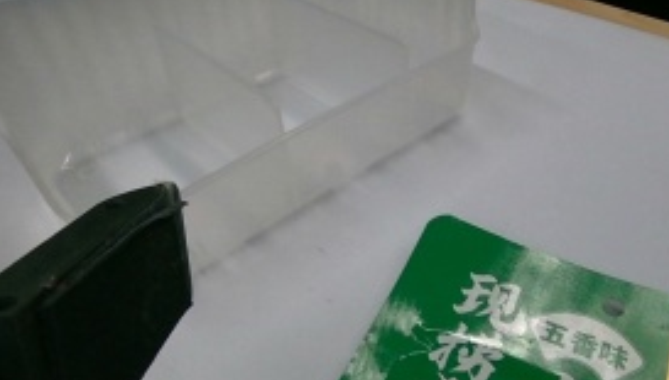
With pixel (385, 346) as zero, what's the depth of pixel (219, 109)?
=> 0.089 m
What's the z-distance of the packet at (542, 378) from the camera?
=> 0.178 m
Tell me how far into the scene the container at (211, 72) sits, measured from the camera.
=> 0.271 m
